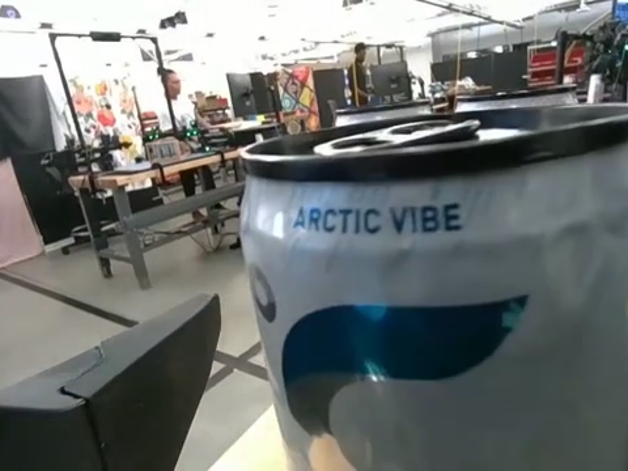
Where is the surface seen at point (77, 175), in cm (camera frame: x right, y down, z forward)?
(-175.3, -44.2, 322.4)

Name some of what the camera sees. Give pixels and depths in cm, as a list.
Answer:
- silver canned beverage (437, 262): 5.4 cm

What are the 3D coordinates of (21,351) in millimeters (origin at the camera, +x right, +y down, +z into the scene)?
(-1654, 658, 2454)

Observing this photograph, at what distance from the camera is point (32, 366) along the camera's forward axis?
226.7 centimetres

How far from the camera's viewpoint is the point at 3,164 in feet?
12.336

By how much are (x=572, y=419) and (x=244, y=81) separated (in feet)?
14.767

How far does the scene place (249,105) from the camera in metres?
4.264

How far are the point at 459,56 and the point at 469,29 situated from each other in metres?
0.373

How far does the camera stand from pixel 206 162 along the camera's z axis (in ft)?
11.071

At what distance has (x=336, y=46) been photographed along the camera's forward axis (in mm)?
5281

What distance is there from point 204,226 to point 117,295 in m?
0.888

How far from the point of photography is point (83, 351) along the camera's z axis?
235.4 cm

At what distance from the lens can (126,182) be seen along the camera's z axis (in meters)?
2.894

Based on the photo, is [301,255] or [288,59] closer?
[301,255]

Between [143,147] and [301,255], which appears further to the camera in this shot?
[143,147]

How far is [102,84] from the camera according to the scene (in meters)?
3.660

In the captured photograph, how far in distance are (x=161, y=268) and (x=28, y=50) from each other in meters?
2.409

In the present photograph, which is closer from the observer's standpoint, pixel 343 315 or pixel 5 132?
pixel 343 315
